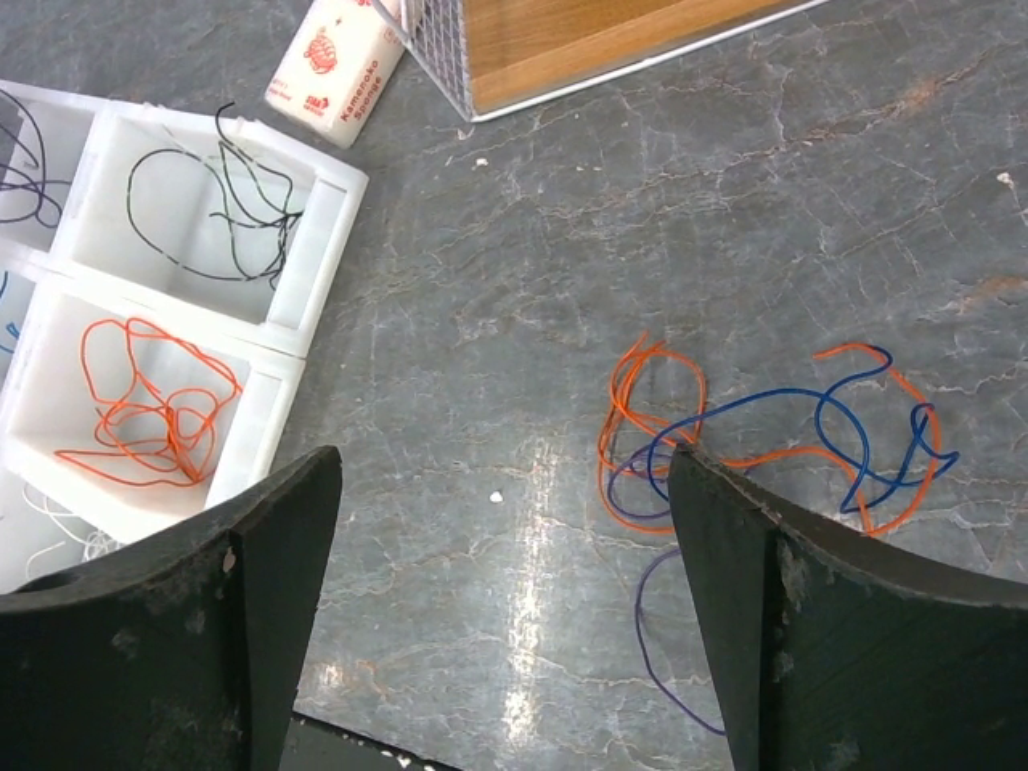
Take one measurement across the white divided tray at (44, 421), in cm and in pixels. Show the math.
Physical span ≈ 12.6 cm
Edge pixels: (102, 530), (172, 323)
Apparent span = √((172 − 102)² + (530 − 323)²) = 219 px
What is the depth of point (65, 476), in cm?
37.6
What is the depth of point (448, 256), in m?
0.39
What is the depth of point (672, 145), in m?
0.34
